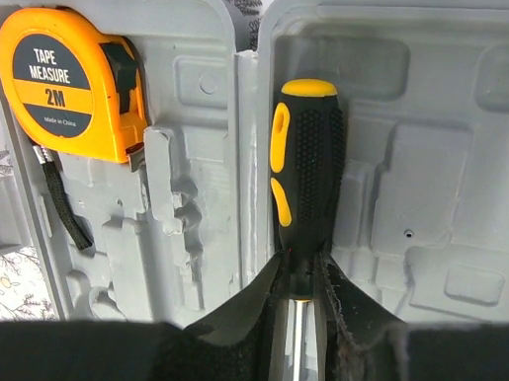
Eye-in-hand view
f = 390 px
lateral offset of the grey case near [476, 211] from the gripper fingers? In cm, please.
The side offset from the fingertips to the grey case near [476, 211] works out to 5.9 cm to the right.
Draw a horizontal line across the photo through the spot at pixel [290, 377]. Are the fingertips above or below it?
In the photo, the fingertips are above the spot at pixel [290, 377].
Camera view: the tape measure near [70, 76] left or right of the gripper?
With the gripper as reference, the tape measure near [70, 76] sits to the left.
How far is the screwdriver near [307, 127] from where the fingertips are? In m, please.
The gap from the gripper tips to the screwdriver near [307, 127] is around 0.052 m.
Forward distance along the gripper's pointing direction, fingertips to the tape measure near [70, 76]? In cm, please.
Moving straight along its axis, the tool tip reaches the level of the tape measure near [70, 76] after 4.9 cm.
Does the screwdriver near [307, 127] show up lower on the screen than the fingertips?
No.
